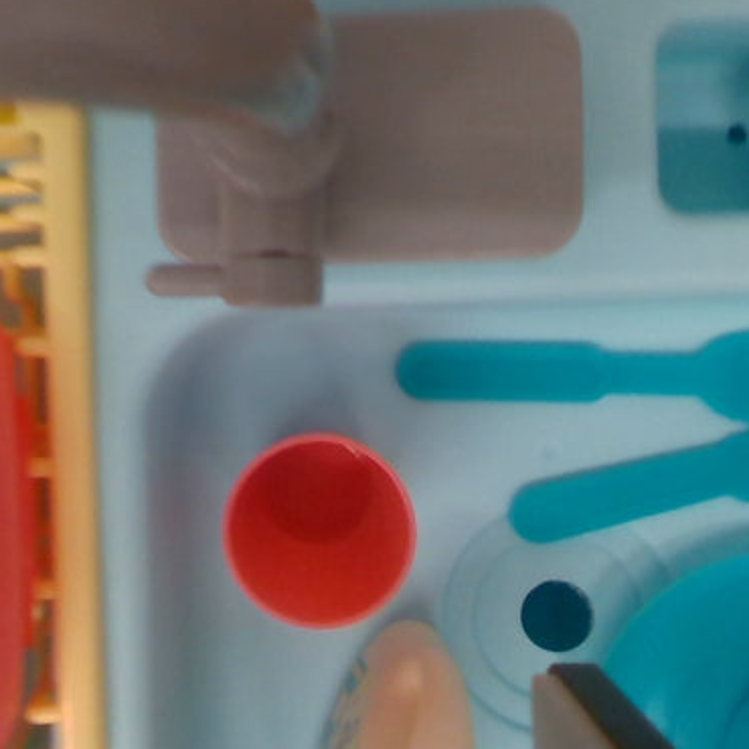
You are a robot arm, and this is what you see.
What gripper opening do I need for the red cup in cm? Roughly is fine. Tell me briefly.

About 4 cm, judging by the image.

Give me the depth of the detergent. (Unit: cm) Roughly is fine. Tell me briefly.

About 27 cm.

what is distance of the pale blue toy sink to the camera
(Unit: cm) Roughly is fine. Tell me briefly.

The camera is 30 cm from the pale blue toy sink.

